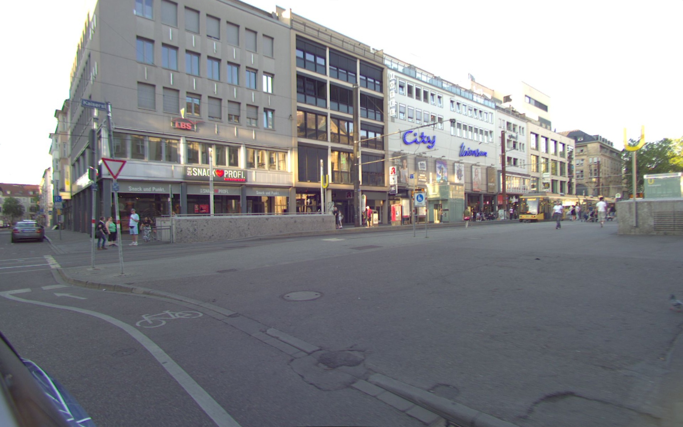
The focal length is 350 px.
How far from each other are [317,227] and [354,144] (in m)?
9.72

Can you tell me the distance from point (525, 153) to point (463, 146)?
23.8m

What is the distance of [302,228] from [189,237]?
25.7 ft

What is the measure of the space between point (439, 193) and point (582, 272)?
111 feet

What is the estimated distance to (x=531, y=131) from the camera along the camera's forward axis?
234ft

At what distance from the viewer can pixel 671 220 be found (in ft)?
46.5

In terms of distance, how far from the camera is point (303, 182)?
1357 inches

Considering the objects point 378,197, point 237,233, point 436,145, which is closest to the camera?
point 237,233

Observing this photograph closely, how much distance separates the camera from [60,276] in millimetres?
9180

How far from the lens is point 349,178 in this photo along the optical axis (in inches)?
1518

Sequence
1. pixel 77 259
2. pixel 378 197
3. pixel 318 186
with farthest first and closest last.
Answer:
pixel 378 197, pixel 318 186, pixel 77 259

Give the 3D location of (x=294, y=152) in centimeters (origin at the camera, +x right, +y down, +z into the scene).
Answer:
(-396, -549, 3338)

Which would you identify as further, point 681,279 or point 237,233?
point 237,233

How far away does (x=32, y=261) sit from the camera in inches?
516

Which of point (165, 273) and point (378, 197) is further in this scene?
point (378, 197)

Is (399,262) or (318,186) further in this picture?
(318,186)

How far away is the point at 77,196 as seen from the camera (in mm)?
37368

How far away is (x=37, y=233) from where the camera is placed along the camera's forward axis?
991 inches

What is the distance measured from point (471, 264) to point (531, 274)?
169 centimetres

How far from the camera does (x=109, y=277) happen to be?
26.5 ft

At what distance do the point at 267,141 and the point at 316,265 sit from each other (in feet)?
80.0

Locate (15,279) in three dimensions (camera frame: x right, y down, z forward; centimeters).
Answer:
(-786, 160, 870)

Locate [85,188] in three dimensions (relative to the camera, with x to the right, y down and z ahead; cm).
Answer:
(-2172, -199, 3081)
